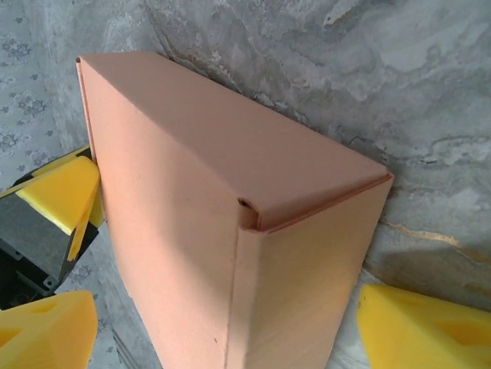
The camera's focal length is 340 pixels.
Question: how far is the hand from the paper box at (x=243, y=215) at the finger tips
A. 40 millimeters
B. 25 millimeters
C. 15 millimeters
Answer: A

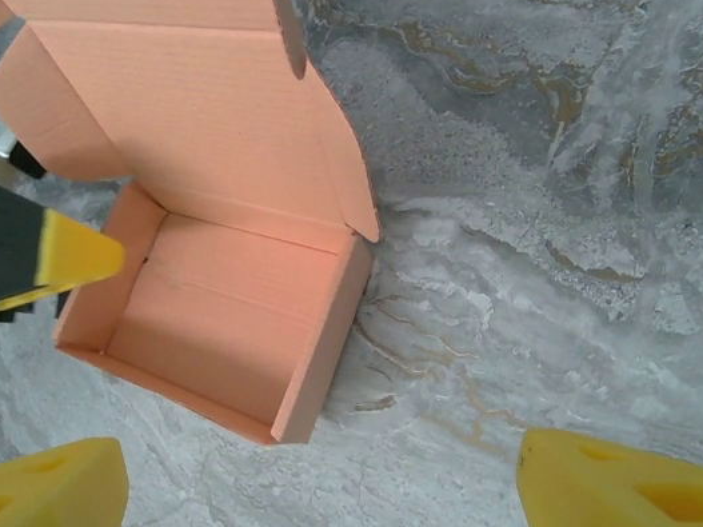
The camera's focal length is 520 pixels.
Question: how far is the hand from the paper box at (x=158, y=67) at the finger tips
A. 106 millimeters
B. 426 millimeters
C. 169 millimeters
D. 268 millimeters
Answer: C

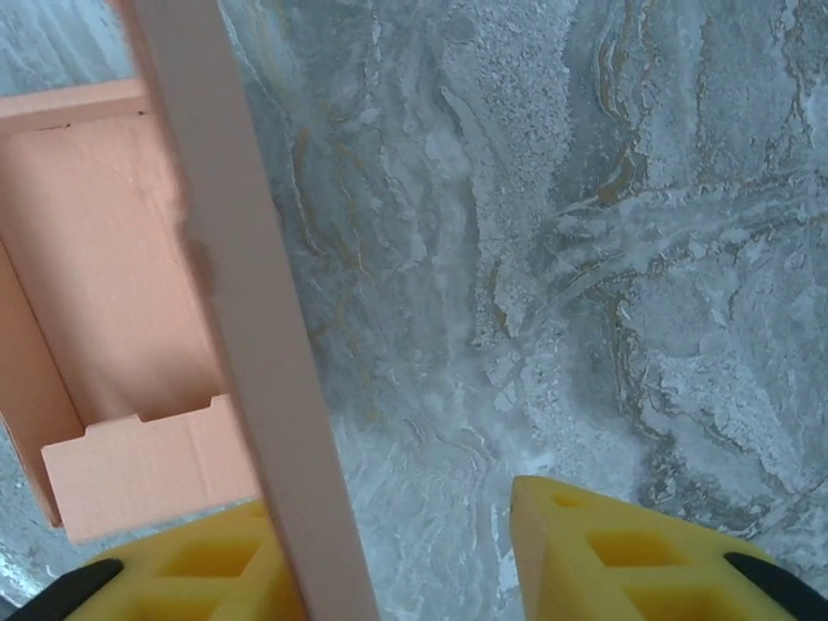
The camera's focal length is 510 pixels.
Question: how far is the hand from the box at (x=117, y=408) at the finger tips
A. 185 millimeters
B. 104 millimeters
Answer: A

